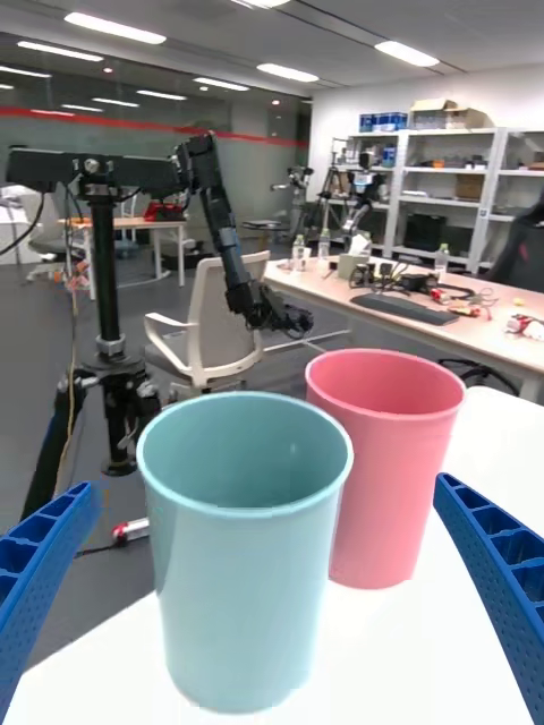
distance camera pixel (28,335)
3.58 metres

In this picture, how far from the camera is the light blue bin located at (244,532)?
0.28 metres

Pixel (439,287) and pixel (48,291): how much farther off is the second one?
2.60 metres

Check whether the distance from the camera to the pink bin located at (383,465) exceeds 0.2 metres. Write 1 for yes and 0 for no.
1

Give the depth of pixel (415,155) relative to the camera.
7.00 metres

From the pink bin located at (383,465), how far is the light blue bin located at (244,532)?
0.18 metres

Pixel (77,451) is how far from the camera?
2.17 metres

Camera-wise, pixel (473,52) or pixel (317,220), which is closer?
Pixel (473,52)

